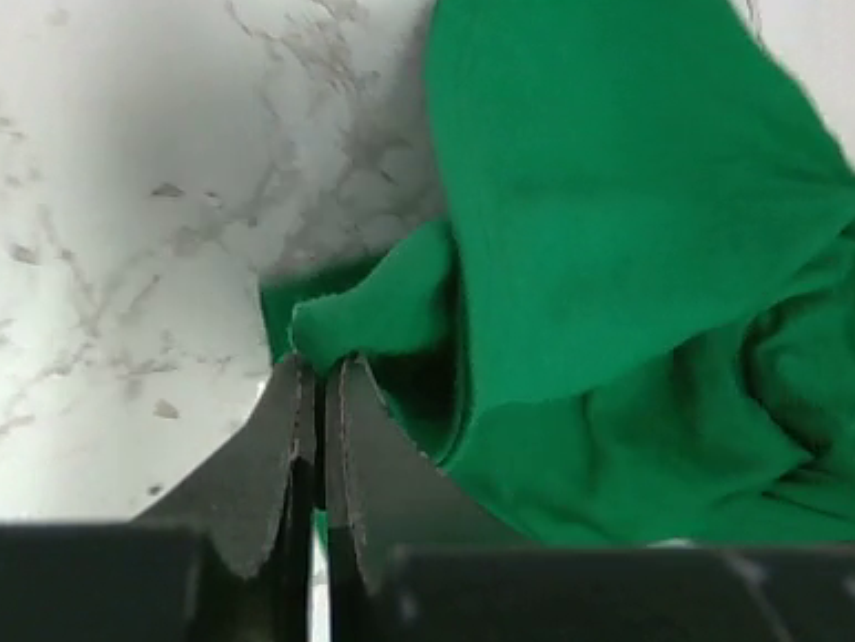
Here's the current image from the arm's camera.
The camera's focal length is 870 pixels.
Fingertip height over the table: 224 millimetres
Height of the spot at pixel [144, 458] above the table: 0 millimetres
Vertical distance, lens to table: 365 millimetres
